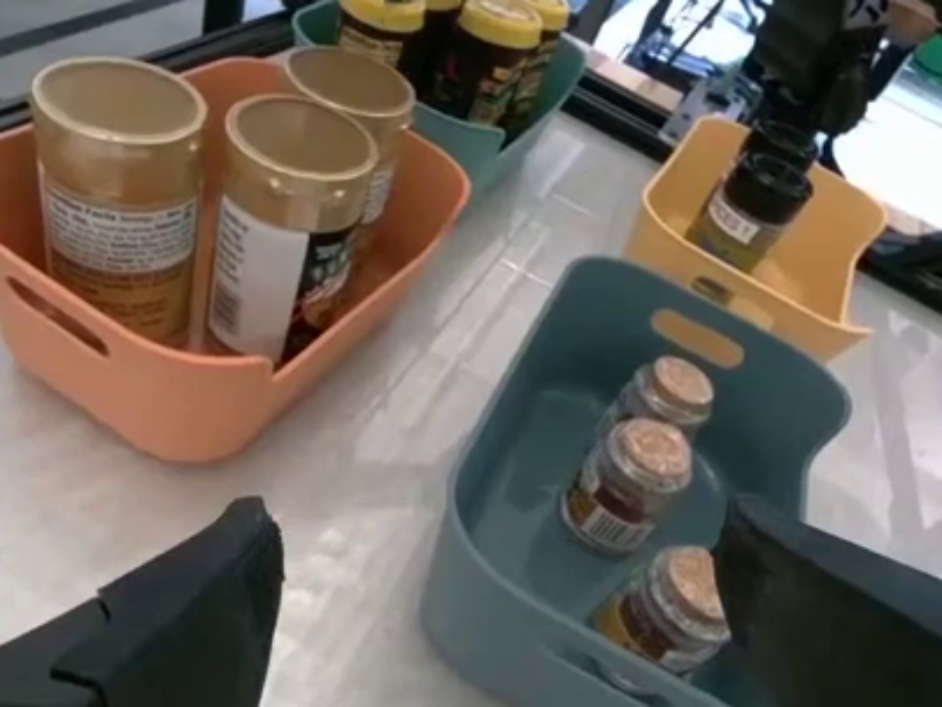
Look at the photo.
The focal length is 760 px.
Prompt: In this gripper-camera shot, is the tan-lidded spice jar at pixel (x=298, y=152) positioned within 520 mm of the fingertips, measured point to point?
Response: Yes.

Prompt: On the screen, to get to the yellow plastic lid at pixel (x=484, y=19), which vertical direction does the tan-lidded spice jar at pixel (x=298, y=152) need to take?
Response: up

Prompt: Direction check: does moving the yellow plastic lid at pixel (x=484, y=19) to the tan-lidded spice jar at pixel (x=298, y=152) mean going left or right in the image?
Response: left

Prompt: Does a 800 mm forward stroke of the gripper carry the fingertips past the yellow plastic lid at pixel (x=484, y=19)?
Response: Yes.

